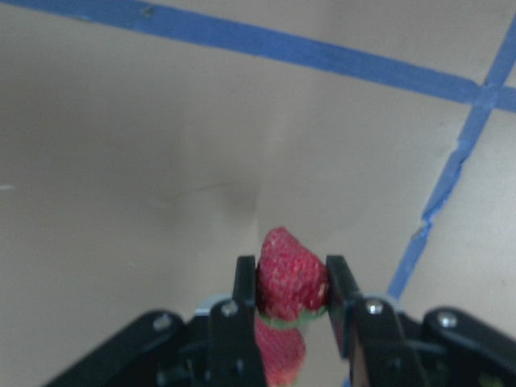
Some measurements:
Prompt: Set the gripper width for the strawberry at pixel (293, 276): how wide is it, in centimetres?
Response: about 2.6 cm

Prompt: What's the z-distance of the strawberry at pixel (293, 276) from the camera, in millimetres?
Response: about 138 mm

